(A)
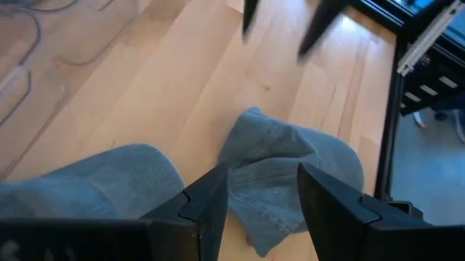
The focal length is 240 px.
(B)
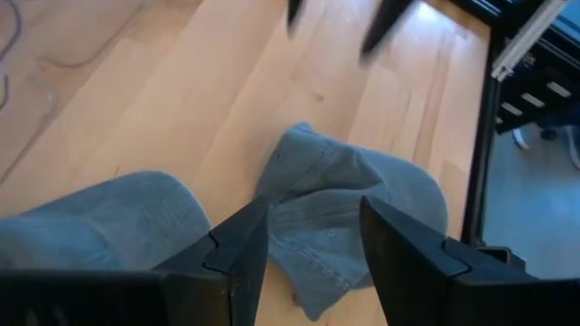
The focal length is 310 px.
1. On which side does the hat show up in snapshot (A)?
Left.
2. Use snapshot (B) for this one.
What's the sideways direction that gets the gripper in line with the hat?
Left.
